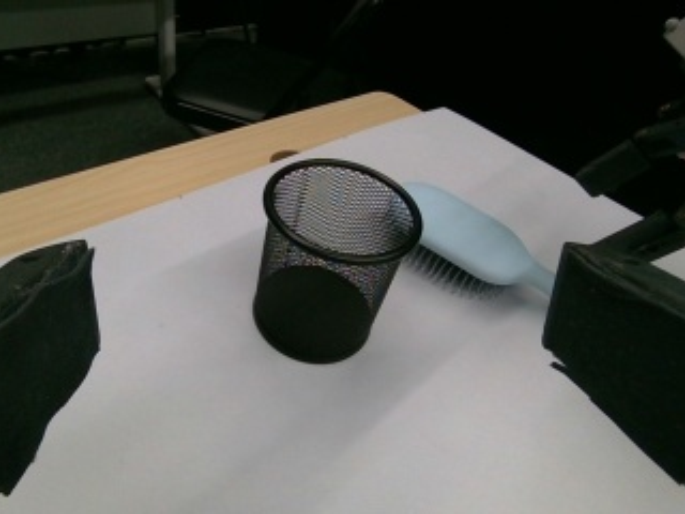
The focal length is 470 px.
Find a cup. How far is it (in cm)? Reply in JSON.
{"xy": [345, 225], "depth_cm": 30.8}
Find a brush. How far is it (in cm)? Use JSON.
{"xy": [472, 255], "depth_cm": 33.9}
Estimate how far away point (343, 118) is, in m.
0.584
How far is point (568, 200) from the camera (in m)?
0.489
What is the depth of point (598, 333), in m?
0.081
